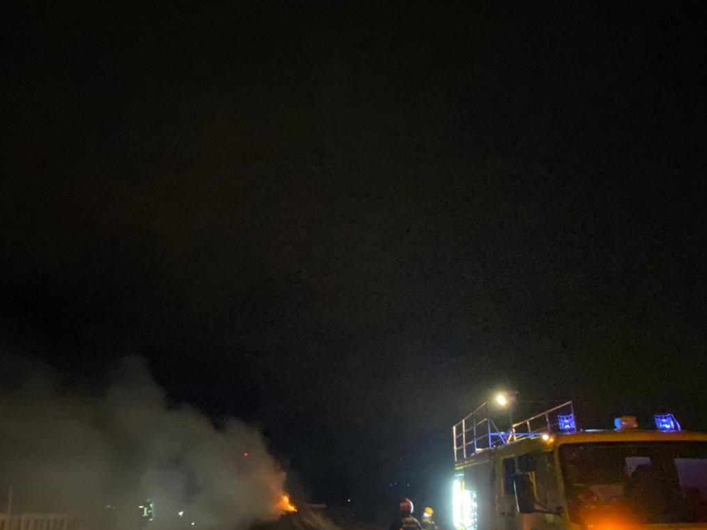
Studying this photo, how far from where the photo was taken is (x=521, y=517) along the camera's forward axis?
6.98 meters

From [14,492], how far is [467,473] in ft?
41.4

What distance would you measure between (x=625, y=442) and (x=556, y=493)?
40.2 inches

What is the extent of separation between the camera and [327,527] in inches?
928

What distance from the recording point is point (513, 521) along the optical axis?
24.0 feet

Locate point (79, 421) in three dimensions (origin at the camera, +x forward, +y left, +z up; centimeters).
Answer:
(1785, 793, -468)

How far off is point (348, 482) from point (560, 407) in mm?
44644

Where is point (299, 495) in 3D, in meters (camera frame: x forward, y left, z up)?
(28.68, 2.64, -11.46)

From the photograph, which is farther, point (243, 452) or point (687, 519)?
point (243, 452)

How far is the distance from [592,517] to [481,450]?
4464 mm

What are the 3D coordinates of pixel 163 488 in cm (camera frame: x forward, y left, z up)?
(2087, 661, -792)

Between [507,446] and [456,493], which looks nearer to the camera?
[507,446]

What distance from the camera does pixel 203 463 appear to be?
2263cm

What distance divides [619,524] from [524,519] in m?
1.70

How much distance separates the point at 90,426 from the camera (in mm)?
18205

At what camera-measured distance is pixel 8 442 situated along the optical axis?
16.3 metres

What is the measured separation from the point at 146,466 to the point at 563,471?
17.5m

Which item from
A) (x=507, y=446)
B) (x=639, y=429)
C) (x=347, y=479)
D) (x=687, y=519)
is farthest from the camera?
(x=347, y=479)

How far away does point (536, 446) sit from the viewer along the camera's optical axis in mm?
6879

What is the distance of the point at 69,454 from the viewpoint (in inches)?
688

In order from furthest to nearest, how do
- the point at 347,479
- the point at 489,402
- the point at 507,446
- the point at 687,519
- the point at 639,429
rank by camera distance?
1. the point at 347,479
2. the point at 489,402
3. the point at 507,446
4. the point at 639,429
5. the point at 687,519

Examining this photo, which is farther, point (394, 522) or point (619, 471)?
point (394, 522)

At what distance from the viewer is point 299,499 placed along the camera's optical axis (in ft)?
91.3
